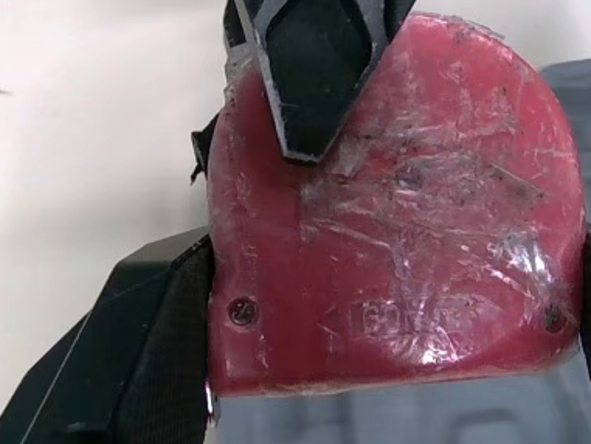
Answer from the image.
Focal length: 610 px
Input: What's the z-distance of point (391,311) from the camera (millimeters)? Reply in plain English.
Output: The distance from the camera to point (391,311) is 88 mm.
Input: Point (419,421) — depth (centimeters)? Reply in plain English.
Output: The distance from the camera to point (419,421) is 20.1 cm.
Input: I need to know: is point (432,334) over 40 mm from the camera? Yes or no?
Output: yes
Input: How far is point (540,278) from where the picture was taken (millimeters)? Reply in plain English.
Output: The depth of point (540,278) is 89 mm.
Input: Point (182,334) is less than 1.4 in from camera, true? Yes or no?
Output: no
